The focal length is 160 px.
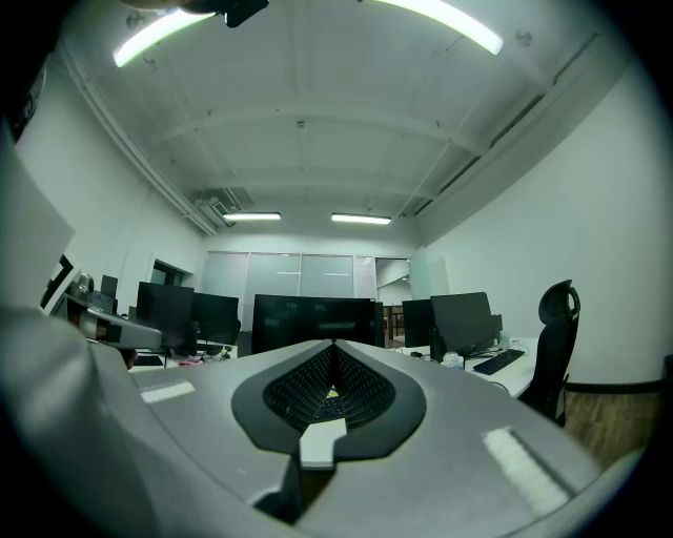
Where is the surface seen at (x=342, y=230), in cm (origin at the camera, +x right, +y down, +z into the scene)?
(10.0, -77.1, 362.8)

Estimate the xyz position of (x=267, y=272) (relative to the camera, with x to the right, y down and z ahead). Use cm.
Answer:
(-150.0, 19.1, 321.0)

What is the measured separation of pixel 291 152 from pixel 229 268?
2684 mm

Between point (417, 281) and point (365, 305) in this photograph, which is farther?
point (417, 281)

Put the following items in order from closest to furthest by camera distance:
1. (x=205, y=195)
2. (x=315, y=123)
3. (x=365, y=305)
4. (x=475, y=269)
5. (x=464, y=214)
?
(x=365, y=305), (x=315, y=123), (x=475, y=269), (x=464, y=214), (x=205, y=195)

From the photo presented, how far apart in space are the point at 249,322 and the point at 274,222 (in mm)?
2285

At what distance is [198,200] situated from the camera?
254.0 centimetres

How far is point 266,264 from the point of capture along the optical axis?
325.7 centimetres

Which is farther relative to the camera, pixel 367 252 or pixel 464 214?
pixel 367 252

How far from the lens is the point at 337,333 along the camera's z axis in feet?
2.37

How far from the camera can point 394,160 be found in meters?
2.40

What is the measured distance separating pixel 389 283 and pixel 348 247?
125.4 centimetres

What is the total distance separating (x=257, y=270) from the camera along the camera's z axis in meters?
3.19

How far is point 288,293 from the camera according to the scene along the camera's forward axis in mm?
3136

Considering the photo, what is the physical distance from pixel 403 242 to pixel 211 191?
4.60 metres

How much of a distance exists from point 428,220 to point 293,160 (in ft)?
10.48

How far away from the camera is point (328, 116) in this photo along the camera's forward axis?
166.1 centimetres

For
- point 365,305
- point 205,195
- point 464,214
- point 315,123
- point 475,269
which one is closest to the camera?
point 365,305

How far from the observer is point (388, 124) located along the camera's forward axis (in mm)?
1738

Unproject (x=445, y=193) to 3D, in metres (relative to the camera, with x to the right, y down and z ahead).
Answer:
(2.209, -1.440, 2.742)

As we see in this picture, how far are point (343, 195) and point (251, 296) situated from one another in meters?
2.95

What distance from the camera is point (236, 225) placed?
3.40 meters

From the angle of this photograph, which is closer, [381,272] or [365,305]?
[365,305]
